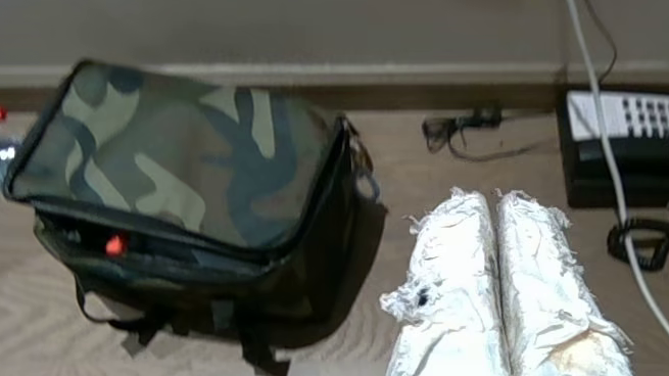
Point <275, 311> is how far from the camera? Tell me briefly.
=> Looks like 73.1 centimetres.
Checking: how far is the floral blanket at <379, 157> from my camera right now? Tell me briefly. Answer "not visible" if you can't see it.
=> not visible
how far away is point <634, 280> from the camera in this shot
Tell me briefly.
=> Maybe 74.7 centimetres.
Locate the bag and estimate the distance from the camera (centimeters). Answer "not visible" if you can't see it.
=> <178, 152>, 71.0 centimetres
